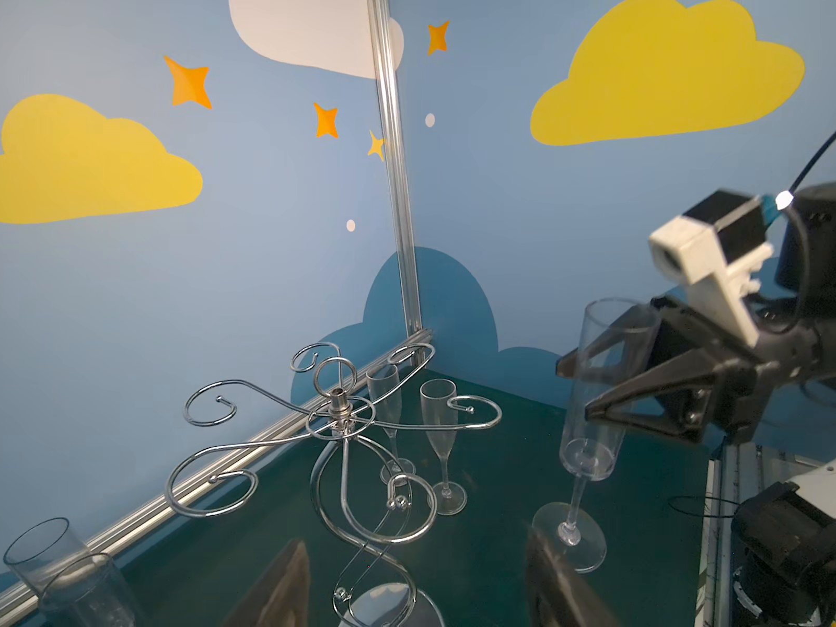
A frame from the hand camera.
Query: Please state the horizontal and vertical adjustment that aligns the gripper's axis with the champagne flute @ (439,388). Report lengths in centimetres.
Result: 4.7 cm to the right, 20.2 cm down
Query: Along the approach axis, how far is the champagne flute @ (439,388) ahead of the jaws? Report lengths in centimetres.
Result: 39.3 cm
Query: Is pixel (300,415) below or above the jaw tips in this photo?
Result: above
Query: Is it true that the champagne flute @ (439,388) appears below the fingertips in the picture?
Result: no
